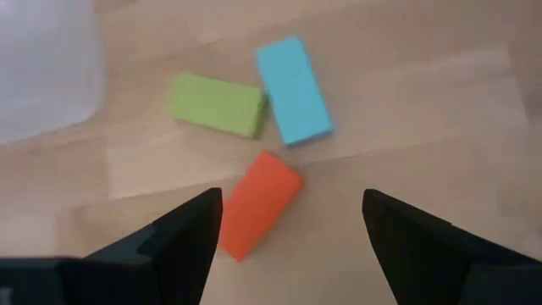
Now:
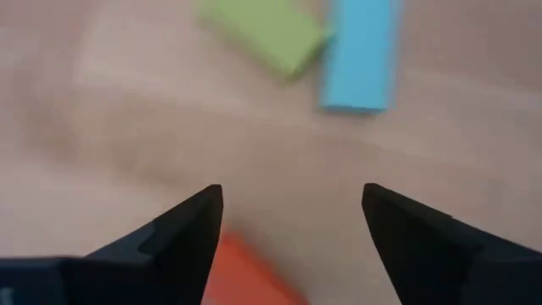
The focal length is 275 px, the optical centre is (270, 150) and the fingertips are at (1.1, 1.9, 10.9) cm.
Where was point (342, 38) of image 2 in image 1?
[273, 89]
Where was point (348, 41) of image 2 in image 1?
[278, 89]
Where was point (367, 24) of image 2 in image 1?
[286, 69]
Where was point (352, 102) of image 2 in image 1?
[306, 133]
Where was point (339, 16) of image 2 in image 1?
[263, 75]
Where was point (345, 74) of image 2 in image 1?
[288, 114]
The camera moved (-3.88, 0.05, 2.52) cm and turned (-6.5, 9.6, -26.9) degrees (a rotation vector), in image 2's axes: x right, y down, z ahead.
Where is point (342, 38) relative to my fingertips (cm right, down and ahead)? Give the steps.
In image 1: (273, 89)
Lens distortion: small
Without the rotation = (273, 89) rotated by (6.5, -9.6, 26.9) degrees = (263, 54)
Shift in x = 263 - 342 = -79 px
Pixels from centre = 263 - 270 = -7 px
Depth = (focal length · move right - pixels from centre · move ahead) / shift = (275 · (-3.88) - (-7) · 2.52) / (-79) = (-1067 - (-17.64)) / (-79) = -1049.36 / (-79) = 13.3 cm
Right of the camera = (x - centre x) · depth / focal length = (342 - 270) · 13.3 / 275 = 3.5 cm
Down from the camera = (y - centre y) · depth / focal length = (38 - 150) · 13.3 / 275 = -5.4 cm
From the fingertips = (right, down, depth) - fingertips = (3.5, -5.4, 13.3) - (1.1, 1.9, 10.9) = (2.4, -7.3, 2.4) cm
Between the fingers? no
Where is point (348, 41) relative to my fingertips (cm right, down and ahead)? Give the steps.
In image 1: (278, 89)
Lens distortion: small
Without the rotation = (278, 89) rotated by (6.5, -9.6, 26.9) degrees = (268, 56)
Shift in x = 268 - 348 = -80 px
Pixels from centre = 268 - 270 = -2 px
Depth = (focal length · move right - pixels from centre · move ahead) / shift = (275 · (-3.88) - (-2) · 2.52) / (-80) = (-1067 - (-5.04)) / (-80) = -1061.96 / (-80) = 13.3 cm
Right of the camera = (x - centre x) · depth / focal length = (348 - 270) · 13.3 / 275 = 3.8 cm
Down from the camera = (y - centre y) · depth / focal length = (41 - 150) · 13.3 / 275 = -5.3 cm
From the fingertips = (right, down, depth) - fingertips = (3.8, -5.3, 13.3) - (1.1, 1.9, 10.9) = (2.7, -7.2, 2.4) cm
Between the fingers? no
